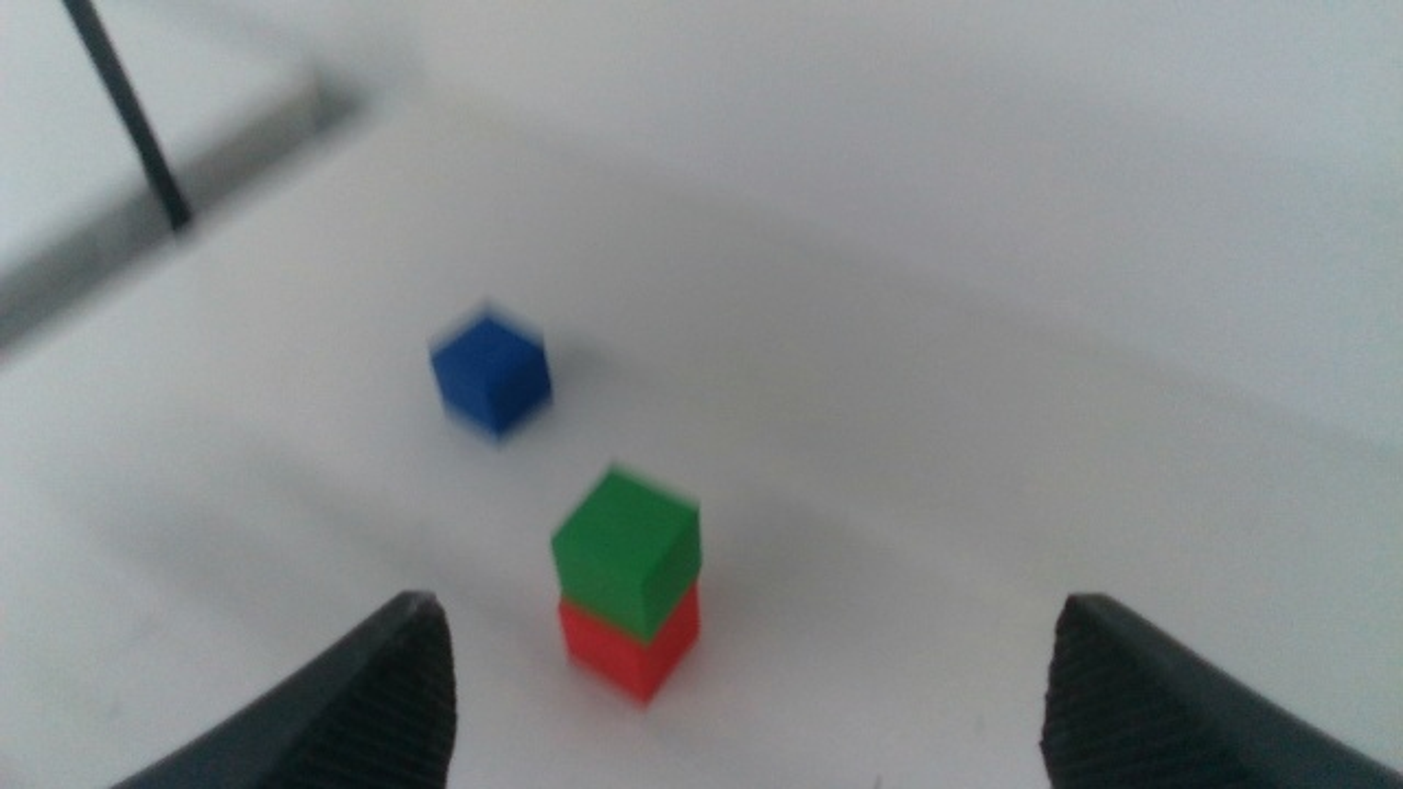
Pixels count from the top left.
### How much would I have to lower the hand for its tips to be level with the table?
Approximately 37.1 centimeters

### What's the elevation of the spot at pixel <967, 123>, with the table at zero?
Approximately 14.2 centimeters

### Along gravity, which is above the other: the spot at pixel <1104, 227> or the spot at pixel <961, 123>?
The spot at pixel <961, 123>

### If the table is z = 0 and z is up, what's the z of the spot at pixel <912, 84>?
Approximately 15.5 centimeters

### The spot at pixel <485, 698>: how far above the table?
Approximately 0.0 centimeters

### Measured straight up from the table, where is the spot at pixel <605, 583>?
Approximately 9.6 centimeters

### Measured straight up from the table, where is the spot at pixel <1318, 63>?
Approximately 22.1 centimeters

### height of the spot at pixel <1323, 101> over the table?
Approximately 20.4 centimeters

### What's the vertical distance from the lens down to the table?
Approximately 48.0 centimeters

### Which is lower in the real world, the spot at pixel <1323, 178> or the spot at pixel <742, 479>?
The spot at pixel <742, 479>

